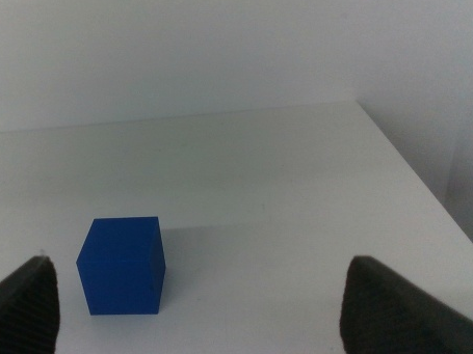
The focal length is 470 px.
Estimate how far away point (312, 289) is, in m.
0.34
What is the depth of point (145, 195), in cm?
47.6
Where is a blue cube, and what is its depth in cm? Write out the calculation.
Position in the image: (121, 265)
Edge pixels: (121, 218), (121, 314)
Span in the image = 314 - 218 = 96 px
Physical span: about 6.7 cm
Distance from the camera = focal length * physical span / span in the image = 470 * 6.7 / 96 = 32.8 cm
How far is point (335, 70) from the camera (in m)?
0.61
